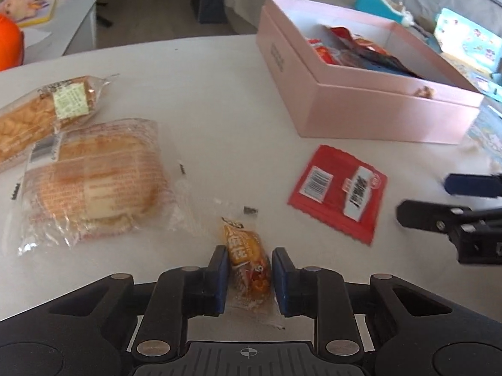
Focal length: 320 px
### If you start at the flat red sachet and move toward the small orange snack packet in the picture, do you go down or up?
down

### When the flat red sachet is moved to the small orange snack packet, does it go right or left in the photo?
left

### Does the width of the flat red sachet exceed 4.1 in? Write 1 for yes and 0 for no.
0

### Measured from the camera, is the small orange snack packet closer or farther than the flat red sachet?
closer

